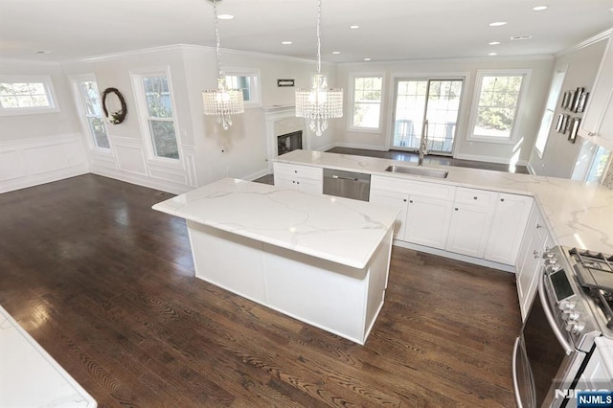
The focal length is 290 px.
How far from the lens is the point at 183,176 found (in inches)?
195

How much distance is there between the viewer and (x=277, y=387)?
73.8 inches

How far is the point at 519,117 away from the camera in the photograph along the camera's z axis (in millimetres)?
6359

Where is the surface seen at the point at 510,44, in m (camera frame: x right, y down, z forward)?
(3.11, -2.43, 4.47)

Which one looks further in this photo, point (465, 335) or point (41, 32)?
point (41, 32)

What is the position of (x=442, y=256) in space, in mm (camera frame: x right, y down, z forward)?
(1505, 580, 3262)

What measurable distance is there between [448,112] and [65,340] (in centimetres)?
795

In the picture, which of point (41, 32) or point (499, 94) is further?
point (499, 94)

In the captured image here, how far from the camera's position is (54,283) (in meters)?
2.89

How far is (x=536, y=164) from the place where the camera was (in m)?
5.72

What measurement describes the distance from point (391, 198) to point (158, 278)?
258 cm

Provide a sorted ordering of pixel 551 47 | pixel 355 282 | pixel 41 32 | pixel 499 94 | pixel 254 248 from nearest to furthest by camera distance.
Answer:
1. pixel 355 282
2. pixel 254 248
3. pixel 41 32
4. pixel 551 47
5. pixel 499 94

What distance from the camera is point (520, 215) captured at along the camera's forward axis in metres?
2.70

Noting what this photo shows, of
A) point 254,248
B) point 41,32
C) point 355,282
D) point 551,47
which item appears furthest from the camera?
point 551,47

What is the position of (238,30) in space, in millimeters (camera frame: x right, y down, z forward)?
(-719, -1852, 3129)

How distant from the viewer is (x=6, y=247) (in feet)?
11.7

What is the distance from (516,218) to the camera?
2.72 m

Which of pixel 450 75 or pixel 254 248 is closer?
pixel 254 248

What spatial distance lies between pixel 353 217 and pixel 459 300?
1.34m

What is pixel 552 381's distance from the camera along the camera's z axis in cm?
132

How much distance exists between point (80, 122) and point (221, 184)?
5.33 m

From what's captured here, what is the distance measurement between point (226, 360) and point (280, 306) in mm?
579

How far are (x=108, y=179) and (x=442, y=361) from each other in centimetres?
667
